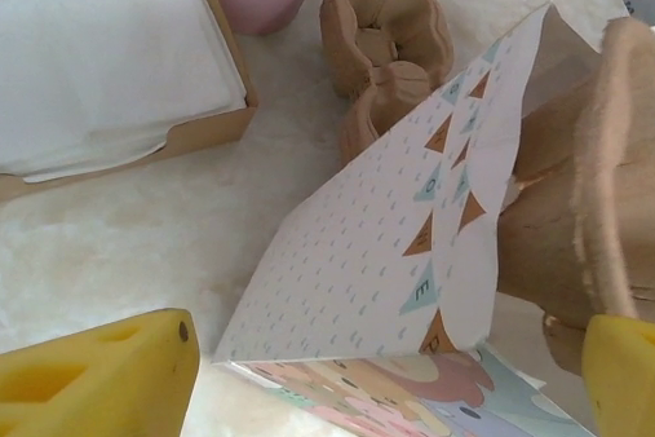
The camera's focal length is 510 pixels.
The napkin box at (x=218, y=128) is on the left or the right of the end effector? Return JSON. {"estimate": "left"}
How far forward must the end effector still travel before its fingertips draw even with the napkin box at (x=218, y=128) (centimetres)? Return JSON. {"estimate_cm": 25.4}
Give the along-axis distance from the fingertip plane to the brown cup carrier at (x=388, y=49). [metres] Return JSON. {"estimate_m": 0.374}
